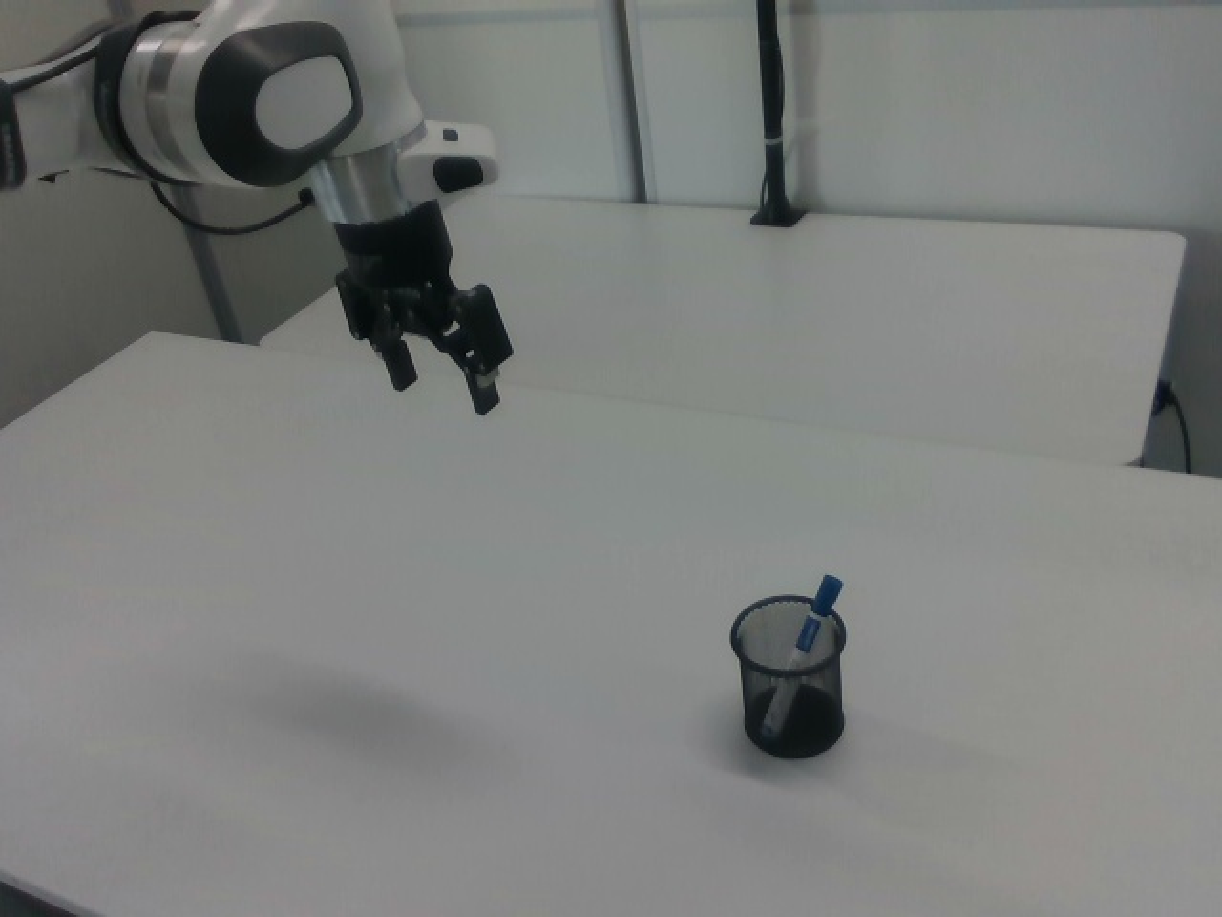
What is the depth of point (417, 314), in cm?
84.3
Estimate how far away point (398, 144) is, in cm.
76.4
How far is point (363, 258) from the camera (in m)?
0.810
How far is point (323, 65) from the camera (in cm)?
68.8
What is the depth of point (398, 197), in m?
0.778
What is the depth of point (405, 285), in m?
0.818
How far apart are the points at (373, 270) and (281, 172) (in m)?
0.128
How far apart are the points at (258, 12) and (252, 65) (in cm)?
4.1
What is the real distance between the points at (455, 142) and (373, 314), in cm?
19.1
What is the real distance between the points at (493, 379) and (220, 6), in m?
0.313
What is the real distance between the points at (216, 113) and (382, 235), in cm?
16.0
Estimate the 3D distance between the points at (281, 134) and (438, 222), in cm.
16.3
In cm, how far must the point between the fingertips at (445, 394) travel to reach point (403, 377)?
4.4
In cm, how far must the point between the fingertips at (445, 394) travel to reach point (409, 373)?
4.4
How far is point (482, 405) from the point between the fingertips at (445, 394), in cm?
5.1
